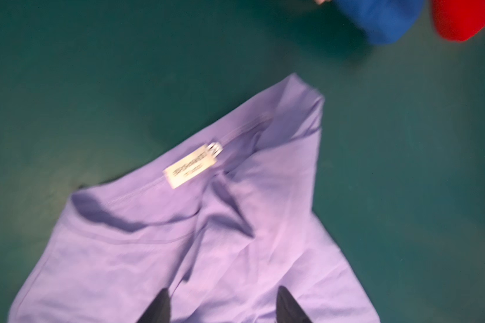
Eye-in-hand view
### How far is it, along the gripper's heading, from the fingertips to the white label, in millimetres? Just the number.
89

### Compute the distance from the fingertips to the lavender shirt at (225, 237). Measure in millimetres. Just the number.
88

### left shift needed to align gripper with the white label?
Yes.

